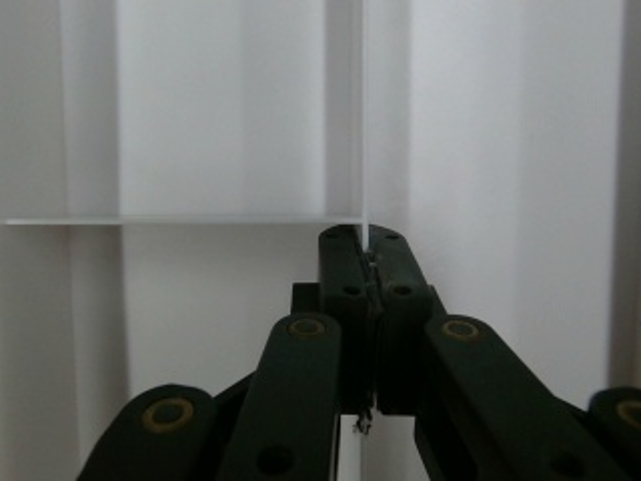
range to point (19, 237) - 6.2in
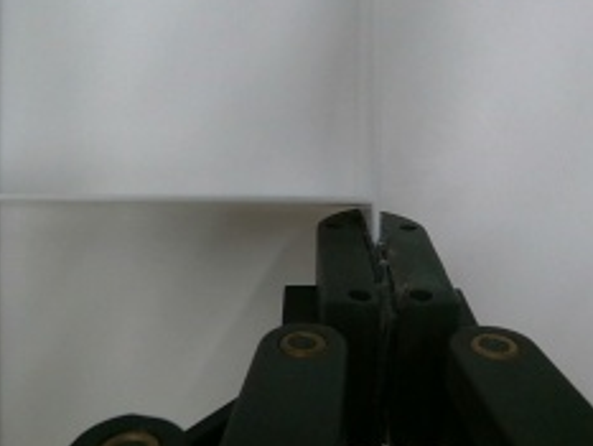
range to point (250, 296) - 7.0in
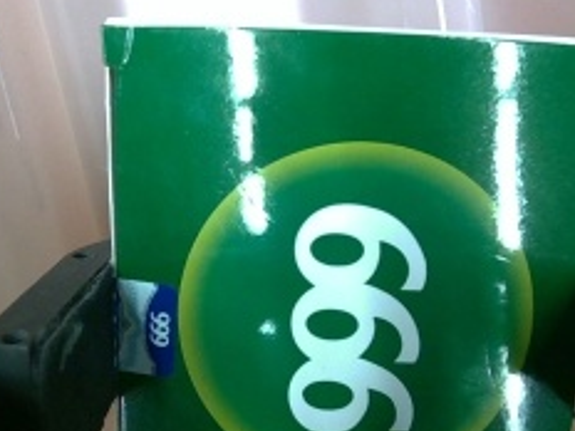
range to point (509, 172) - 3.2in
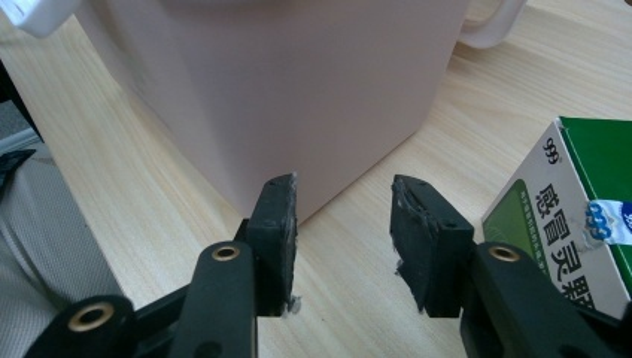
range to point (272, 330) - 5.9in
